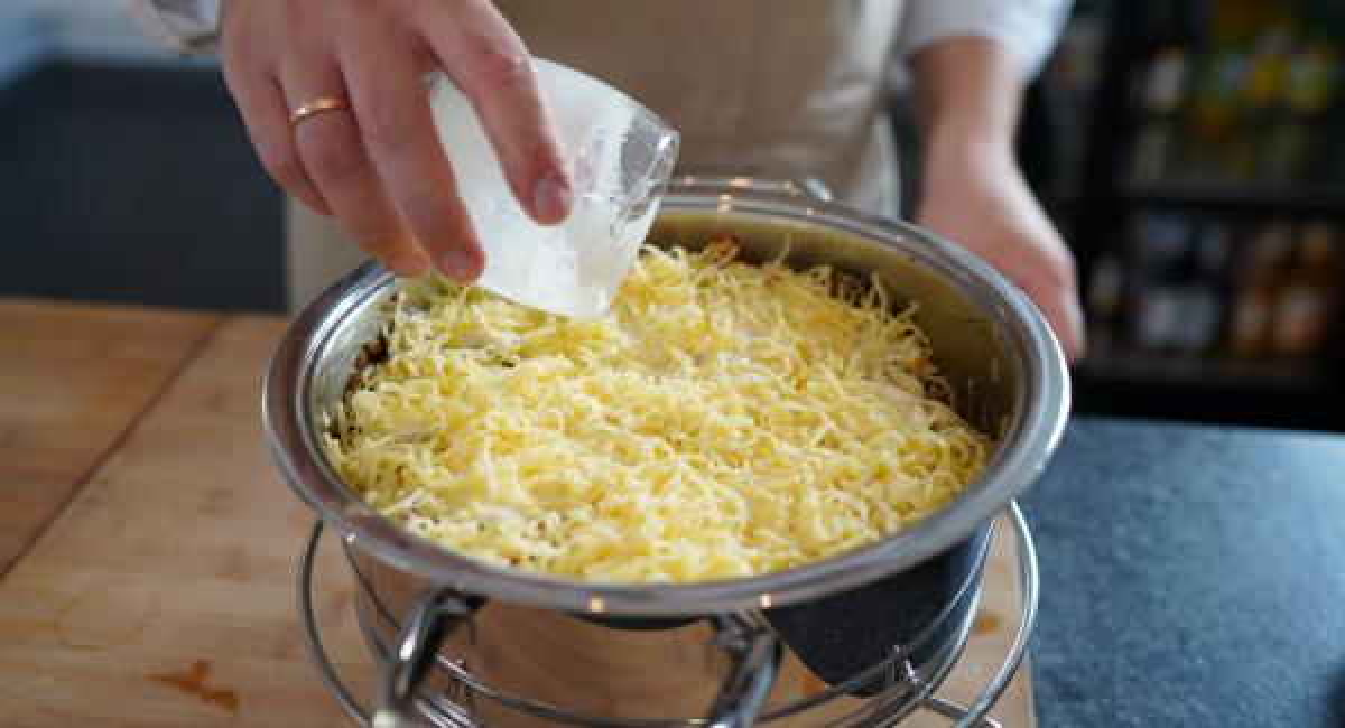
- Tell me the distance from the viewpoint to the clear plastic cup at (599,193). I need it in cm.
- 66 cm
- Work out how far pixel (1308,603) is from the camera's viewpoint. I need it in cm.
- 77 cm
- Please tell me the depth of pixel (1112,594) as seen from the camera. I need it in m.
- 0.77 m
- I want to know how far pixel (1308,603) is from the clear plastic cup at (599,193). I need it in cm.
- 34 cm
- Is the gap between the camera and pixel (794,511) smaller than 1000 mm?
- Yes
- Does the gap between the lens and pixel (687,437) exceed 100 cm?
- No
